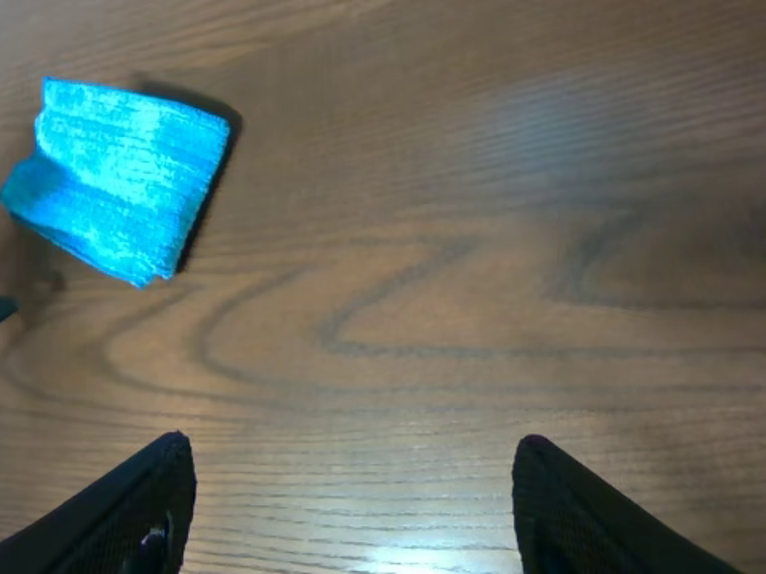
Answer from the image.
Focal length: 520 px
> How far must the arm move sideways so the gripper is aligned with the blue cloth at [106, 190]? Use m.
Left by 0.172 m.
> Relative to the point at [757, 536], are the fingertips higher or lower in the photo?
Higher.
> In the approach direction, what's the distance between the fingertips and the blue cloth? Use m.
0.283 m.
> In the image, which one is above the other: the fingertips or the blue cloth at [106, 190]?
The blue cloth at [106, 190].
